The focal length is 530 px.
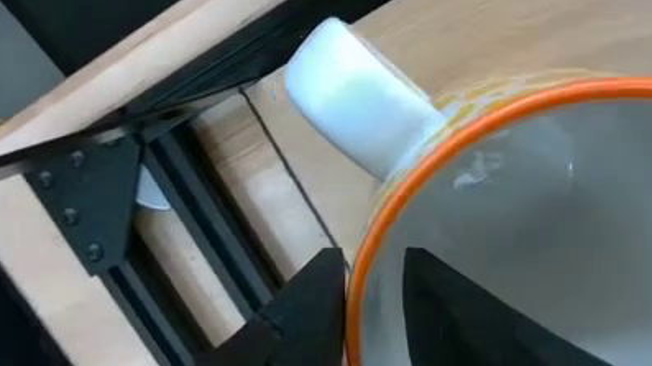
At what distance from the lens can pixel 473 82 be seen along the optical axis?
17.8 centimetres

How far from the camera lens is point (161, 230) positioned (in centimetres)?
25.4

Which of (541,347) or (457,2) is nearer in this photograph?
(541,347)

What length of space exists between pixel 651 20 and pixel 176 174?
7.53 inches

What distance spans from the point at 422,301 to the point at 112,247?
0.196 m

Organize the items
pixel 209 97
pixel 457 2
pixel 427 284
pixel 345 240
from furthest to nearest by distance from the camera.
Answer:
pixel 209 97
pixel 345 240
pixel 457 2
pixel 427 284

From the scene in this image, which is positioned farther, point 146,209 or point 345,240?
point 146,209

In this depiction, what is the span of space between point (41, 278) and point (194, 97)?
14.5 centimetres

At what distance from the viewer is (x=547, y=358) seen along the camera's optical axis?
62mm

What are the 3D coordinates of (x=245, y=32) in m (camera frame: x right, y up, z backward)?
(-0.032, 0.060, -0.213)

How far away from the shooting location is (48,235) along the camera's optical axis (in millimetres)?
276

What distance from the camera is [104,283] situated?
0.254 m

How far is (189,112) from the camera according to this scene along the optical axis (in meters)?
0.231

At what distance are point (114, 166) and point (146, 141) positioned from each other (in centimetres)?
1.9

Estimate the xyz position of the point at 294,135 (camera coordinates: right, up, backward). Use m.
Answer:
(-0.011, 0.017, -0.194)

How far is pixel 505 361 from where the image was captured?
0.062 m

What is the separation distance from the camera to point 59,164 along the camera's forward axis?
0.240m

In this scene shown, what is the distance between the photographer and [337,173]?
196 mm

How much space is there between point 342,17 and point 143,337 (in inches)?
6.92

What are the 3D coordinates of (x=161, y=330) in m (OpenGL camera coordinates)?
(-0.078, -0.070, -0.254)

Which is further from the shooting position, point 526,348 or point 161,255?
point 161,255

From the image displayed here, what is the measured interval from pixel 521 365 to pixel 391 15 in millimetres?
139

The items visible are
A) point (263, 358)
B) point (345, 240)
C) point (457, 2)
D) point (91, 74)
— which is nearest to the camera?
point (263, 358)
